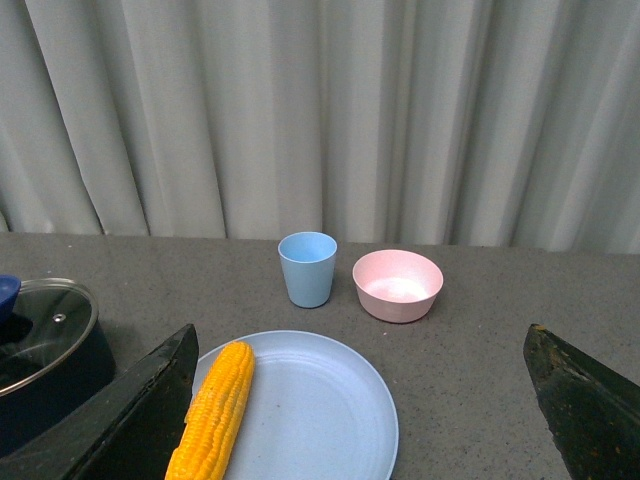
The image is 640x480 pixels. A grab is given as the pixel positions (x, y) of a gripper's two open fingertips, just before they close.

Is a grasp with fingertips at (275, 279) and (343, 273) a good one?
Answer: Yes

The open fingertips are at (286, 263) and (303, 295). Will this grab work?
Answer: Yes

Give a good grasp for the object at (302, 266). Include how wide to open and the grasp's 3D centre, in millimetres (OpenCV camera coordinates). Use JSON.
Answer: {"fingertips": [[274, 278], [343, 274]], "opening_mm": 90, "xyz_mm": [-15, 41, 517]}

